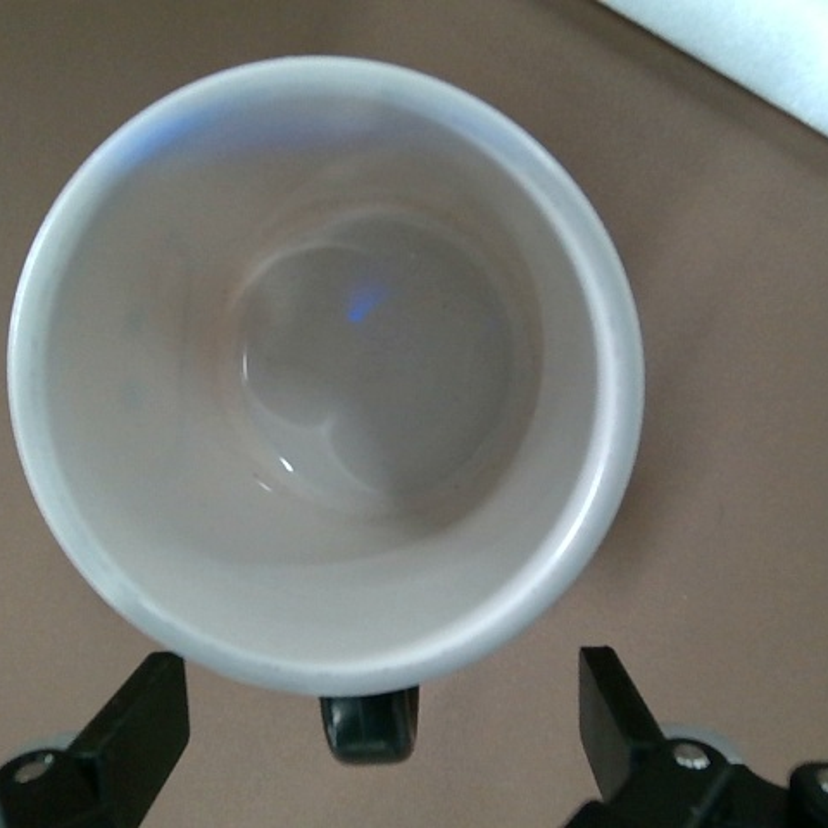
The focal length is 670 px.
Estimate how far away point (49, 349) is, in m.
0.100
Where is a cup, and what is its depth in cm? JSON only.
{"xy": [326, 357], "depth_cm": 18.5}
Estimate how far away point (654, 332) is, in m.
0.184
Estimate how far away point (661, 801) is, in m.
0.093
